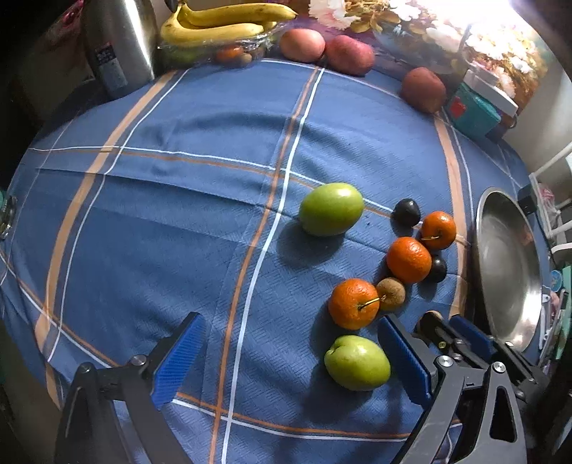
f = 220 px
Depth of the green fruit at 356,362 from the viewer? I need it in cm.
12.6 centimetres

How far into the scene is the orange at 354,303, counting from the camera? I need it in cm.
14.0 centimetres

Give me the range from the camera to point 266,342. I need it in cm.
15.1 centimetres

How far do you reckon the orange at 354,303 is from point 204,312? I need it in cm.
10.9 centimetres

